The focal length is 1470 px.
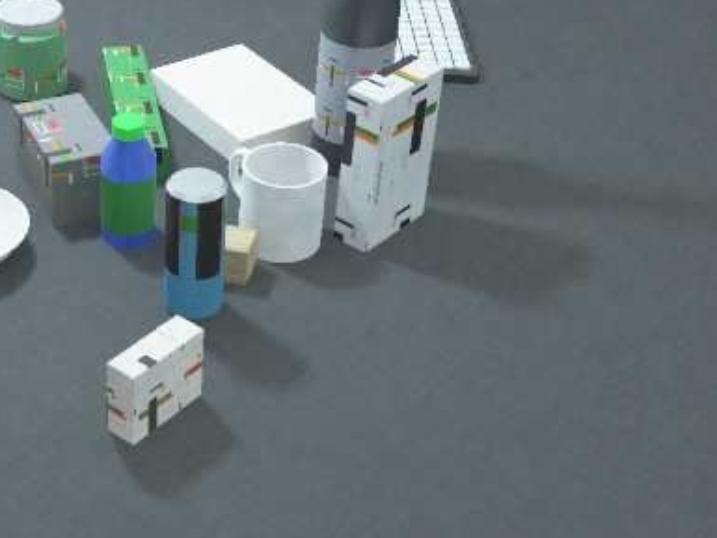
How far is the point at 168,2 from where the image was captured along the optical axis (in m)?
1.83

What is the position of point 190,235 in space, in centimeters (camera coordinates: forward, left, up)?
(125.4, 14.3, 2.9)

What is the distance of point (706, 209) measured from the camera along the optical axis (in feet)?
5.06

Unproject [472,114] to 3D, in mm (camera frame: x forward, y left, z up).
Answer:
(1661, -125, 172)

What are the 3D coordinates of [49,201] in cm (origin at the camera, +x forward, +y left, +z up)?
(140.7, 30.0, 6.6)

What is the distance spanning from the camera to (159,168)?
4.876ft

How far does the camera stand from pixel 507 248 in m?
1.45

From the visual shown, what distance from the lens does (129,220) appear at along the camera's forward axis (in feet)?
4.51

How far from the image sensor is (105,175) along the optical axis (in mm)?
1355

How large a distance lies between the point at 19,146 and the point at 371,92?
37.6 cm

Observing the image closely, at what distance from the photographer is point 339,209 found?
1419mm

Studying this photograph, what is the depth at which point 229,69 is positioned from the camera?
162.5 centimetres

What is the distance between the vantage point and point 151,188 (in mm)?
1370
